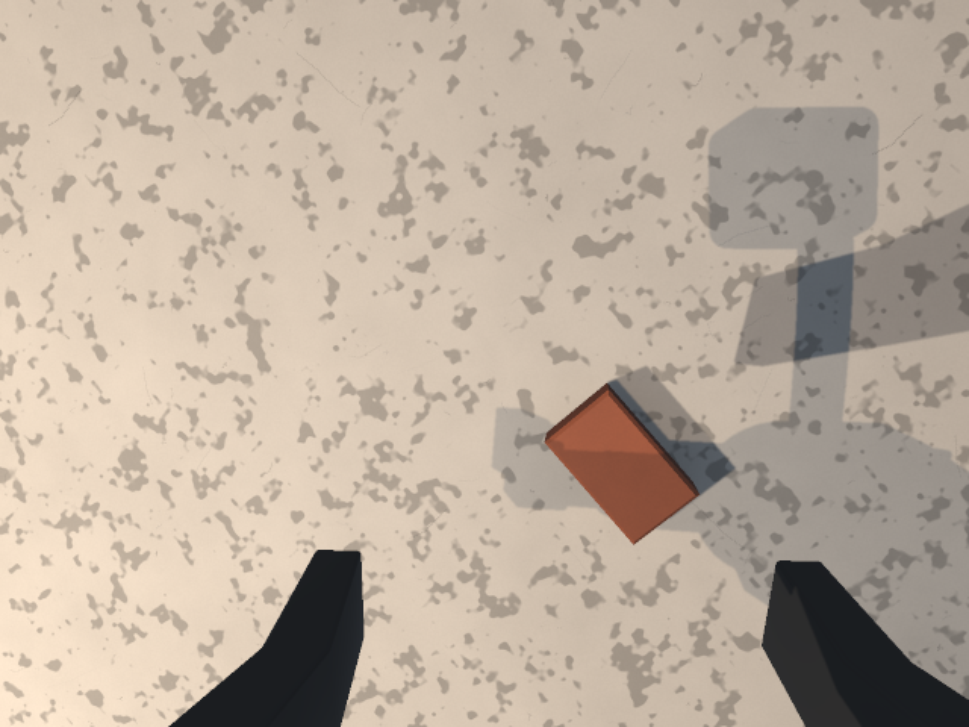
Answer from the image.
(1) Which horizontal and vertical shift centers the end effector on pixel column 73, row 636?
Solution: 19.0 centimeters to the left, 10.8 centimeters down
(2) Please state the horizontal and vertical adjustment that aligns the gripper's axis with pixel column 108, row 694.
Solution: 17.6 centimeters to the left, 13.2 centimeters down
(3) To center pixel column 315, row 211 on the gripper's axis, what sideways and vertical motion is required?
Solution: 8.0 centimeters to the left, 6.6 centimeters up
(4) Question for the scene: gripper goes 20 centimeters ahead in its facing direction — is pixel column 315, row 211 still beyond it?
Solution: no
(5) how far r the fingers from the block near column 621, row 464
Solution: 9.4 centimeters
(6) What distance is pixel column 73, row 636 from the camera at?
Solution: 28.7 centimeters
